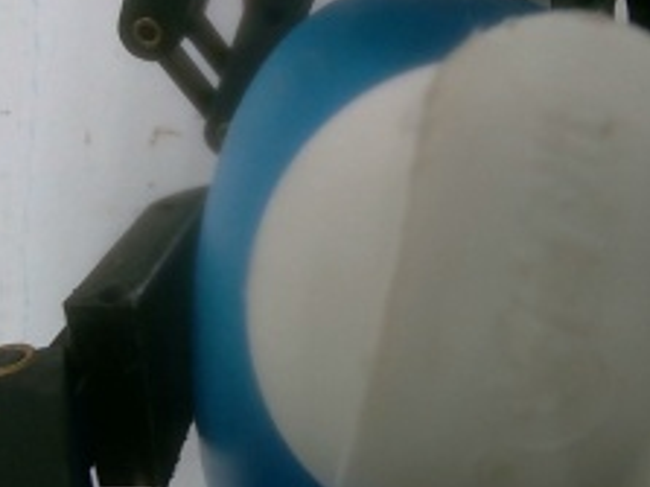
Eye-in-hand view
distance camera pixel (205, 94)
A: 0.07 metres
B: 0.12 metres
Answer:
B: 0.12 metres
Now determine: pixel (587, 468) or pixel (74, 135), which is farther from the camera?
A: pixel (74, 135)
B: pixel (587, 468)
Answer:
A: pixel (74, 135)
I want to know how far pixel (153, 226) is from the camera.
A: 0.19 metres
B: 0.09 metres
Answer:
B: 0.09 metres
In this picture, how far from the camera is pixel (587, 263)?
A: 0.03 metres
B: 0.10 metres
C: 0.06 metres
Answer:
C: 0.06 metres
Roughly how far is pixel (587, 468) from pixel (217, 307) in the actual scene?
A: 0.04 metres
B: 0.03 metres
Answer:
A: 0.04 metres
